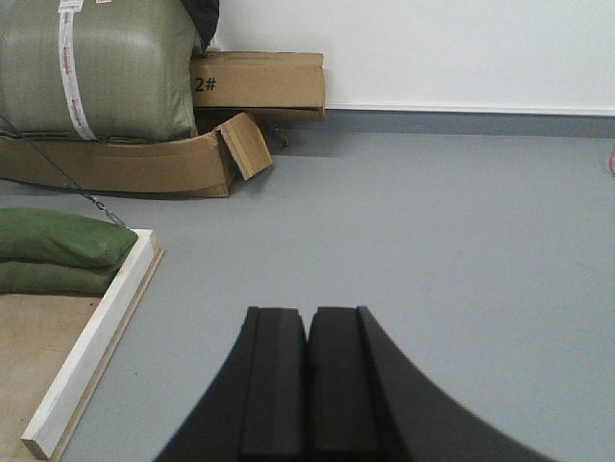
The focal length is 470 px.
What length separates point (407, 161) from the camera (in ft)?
6.428

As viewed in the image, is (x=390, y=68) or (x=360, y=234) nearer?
(x=360, y=234)

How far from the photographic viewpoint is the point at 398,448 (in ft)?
0.247

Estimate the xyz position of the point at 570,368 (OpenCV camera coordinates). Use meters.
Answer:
(0.637, 0.368, 1.167)

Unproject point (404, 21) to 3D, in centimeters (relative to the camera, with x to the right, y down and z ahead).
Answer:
(37.7, -75.7, 186.9)

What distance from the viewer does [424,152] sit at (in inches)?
79.29

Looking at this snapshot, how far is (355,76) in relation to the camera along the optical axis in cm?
202.6

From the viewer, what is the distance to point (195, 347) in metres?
1.227

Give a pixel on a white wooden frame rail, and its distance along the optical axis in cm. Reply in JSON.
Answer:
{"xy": [97, 337], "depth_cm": 116.6}

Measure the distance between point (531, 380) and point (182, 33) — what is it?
1.475 m

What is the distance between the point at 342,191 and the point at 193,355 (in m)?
0.844

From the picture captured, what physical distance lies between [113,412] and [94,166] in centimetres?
91.5

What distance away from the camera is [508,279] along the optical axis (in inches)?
55.47

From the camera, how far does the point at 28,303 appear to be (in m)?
1.337

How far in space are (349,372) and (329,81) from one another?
2.040 m

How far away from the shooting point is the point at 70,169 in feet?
5.646

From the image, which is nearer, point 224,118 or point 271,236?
point 271,236
